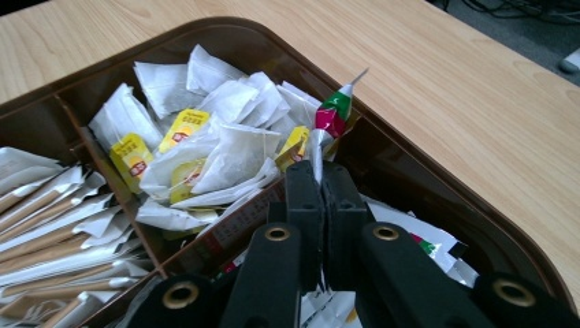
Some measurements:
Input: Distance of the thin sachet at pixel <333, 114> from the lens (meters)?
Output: 0.123m
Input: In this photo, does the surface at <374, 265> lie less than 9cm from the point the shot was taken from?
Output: yes
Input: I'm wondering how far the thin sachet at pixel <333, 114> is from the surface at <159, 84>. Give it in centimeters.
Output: 12.4cm
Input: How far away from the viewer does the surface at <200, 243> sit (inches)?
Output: 5.4in
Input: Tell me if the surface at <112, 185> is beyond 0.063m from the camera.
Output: yes
